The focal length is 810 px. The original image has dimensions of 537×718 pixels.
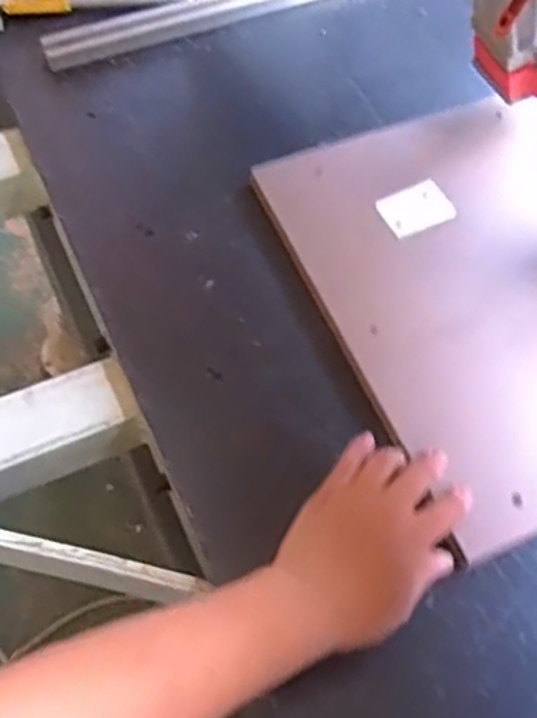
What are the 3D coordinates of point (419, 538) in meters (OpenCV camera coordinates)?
(0.098, 0.116, 0.524)

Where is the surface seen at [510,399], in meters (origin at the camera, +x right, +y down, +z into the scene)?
(0.190, 0.032, 0.628)

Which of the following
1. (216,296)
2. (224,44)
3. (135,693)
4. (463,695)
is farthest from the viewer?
(224,44)

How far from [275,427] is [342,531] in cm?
13.1

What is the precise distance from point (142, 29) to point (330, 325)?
39.2cm

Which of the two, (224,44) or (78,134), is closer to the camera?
(78,134)

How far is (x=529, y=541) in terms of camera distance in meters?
0.580

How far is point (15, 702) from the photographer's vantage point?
0.347m

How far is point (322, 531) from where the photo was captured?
20.47 inches

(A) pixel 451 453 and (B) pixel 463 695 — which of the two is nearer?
(B) pixel 463 695

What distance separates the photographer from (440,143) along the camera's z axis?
2.401 ft

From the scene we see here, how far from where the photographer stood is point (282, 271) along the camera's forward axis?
668mm

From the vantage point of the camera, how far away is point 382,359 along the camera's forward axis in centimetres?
63.1

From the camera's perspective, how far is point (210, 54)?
0.816 meters

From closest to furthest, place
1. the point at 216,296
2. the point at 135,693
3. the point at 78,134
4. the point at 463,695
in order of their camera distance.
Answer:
1. the point at 135,693
2. the point at 463,695
3. the point at 216,296
4. the point at 78,134

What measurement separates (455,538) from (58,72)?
1.881 feet

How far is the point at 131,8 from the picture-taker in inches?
32.38

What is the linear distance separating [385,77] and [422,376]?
358 mm

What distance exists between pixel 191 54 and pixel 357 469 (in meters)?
0.486

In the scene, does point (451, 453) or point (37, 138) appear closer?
point (451, 453)

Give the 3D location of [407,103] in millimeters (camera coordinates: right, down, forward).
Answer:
(141, -259, 809)

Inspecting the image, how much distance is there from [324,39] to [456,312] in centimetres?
36.2

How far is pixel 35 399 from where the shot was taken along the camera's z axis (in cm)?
64.8
